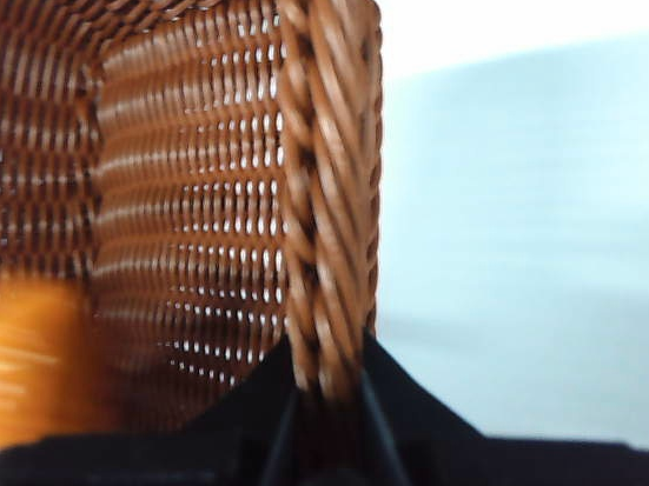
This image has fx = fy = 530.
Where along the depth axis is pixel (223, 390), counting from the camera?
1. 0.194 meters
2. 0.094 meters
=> 1. 0.194 meters
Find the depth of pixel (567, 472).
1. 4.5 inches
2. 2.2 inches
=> 2. 2.2 inches
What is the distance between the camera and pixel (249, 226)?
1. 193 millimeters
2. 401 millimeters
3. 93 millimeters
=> 1. 193 millimeters
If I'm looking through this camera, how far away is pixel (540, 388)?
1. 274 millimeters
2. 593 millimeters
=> 1. 274 millimeters
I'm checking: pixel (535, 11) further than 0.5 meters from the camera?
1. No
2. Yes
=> 1. No
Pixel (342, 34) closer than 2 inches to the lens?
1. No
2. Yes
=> 1. No
